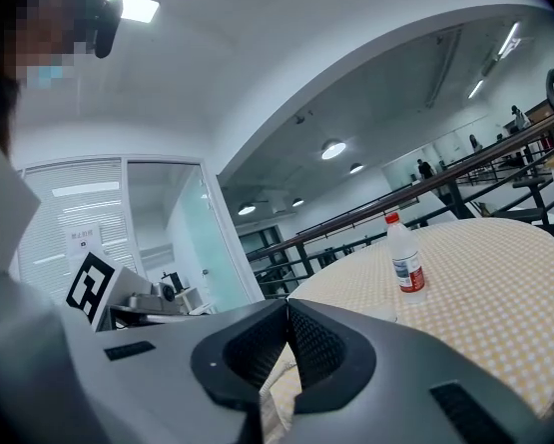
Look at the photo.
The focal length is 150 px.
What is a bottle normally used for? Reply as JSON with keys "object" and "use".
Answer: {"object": "bottle", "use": "holding liquids"}
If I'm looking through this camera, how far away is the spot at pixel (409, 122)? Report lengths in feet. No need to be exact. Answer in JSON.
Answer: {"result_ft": 11}
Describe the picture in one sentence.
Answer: A tilted wide-angle view from behind a dark gripper shows a red-capped bottle on a round table with a yellow and white checked cloth, with railings, a glass door and ceiling lights in the background.
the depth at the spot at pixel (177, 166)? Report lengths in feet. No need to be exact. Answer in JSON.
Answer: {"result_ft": 5}
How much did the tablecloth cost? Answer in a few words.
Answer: Can't tell from the photo.
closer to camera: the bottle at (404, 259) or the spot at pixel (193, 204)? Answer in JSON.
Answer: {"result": "bottle at (404, 259)"}
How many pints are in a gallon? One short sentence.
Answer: There are 8 pints in a gallon.
